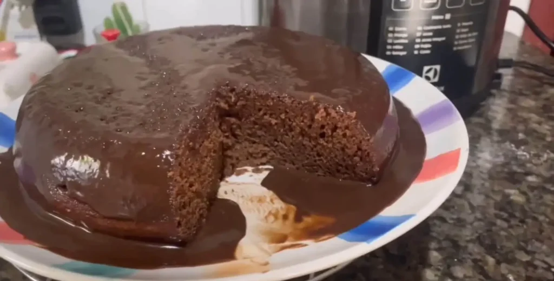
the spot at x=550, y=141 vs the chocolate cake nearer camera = the chocolate cake
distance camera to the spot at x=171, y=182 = 41 cm
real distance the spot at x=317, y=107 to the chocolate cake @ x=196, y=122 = 7 cm
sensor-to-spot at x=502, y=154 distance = 51 cm
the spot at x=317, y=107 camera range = 46 cm
